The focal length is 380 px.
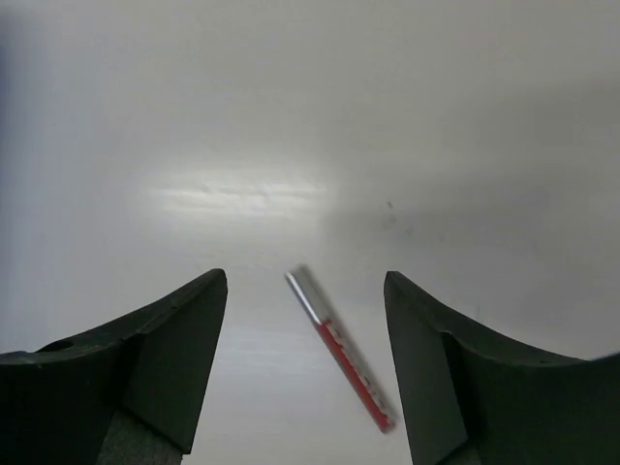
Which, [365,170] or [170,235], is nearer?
[365,170]

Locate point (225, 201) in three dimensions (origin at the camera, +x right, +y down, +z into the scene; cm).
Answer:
(-6.7, -2.0, 27.1)

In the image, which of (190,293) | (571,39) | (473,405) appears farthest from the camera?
(571,39)

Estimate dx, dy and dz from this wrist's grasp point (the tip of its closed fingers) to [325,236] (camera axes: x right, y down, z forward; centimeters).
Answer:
(1.1, -1.4, 11.3)

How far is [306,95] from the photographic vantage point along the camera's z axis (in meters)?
0.251

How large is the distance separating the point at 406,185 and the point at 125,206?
0.207m

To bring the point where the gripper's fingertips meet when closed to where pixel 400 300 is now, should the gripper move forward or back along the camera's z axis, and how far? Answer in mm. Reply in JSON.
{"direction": "back", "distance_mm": 29}

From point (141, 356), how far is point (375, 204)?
19.2 centimetres

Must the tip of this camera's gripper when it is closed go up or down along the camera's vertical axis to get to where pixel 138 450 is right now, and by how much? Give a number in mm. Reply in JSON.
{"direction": "down", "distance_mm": 30}

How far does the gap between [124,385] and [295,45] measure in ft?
0.755

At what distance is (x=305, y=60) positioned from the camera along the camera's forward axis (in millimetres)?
248

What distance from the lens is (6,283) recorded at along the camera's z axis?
31.4 cm

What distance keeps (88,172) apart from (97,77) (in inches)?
2.78

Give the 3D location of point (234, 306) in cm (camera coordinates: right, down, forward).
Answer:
(-6.2, 5.7, 28.1)

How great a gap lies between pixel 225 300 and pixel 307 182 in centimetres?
12.8

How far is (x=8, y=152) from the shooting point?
0.970 ft

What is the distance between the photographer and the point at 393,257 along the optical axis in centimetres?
25.6

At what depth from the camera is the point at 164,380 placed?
0.094m

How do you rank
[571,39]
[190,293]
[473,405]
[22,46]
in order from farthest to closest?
[22,46] > [571,39] > [190,293] > [473,405]

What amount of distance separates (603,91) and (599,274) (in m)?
0.111

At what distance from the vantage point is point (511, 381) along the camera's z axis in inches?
1.99

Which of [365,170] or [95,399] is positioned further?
[365,170]

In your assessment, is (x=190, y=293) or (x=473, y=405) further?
(x=190, y=293)

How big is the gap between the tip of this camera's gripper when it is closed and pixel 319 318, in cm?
11.8

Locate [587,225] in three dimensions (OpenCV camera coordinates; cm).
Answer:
(16.7, -0.3, 23.3)

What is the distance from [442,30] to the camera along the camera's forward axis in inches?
9.10

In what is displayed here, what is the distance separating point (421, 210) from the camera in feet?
0.817
